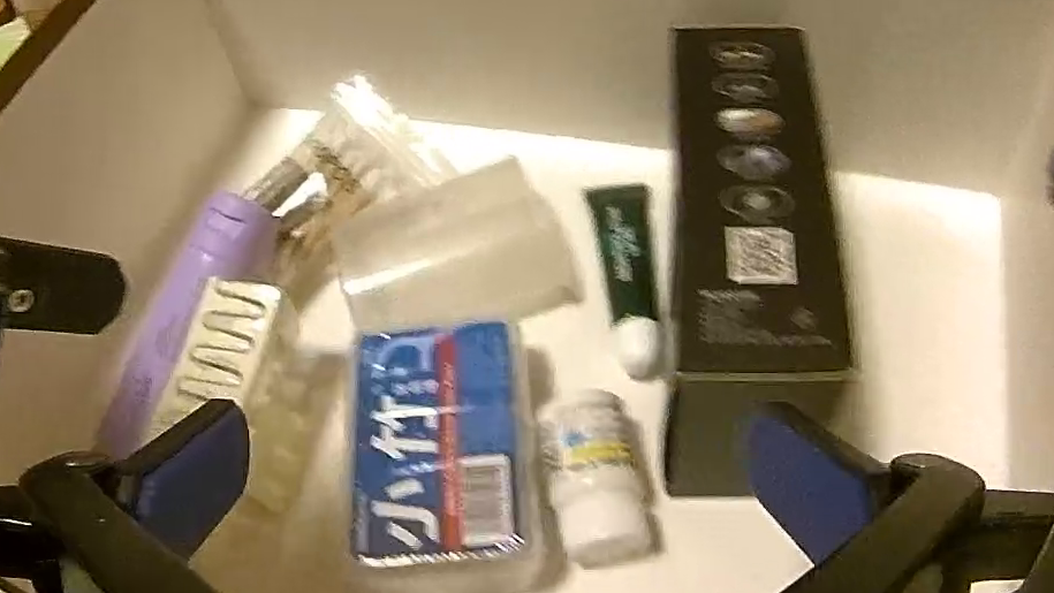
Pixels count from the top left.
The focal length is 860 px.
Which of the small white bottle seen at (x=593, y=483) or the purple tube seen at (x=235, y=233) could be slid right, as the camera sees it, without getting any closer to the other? The small white bottle
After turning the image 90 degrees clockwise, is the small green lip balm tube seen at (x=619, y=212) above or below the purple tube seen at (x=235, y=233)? Below
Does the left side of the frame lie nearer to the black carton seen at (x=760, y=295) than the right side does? No
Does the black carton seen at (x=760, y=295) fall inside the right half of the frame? Yes
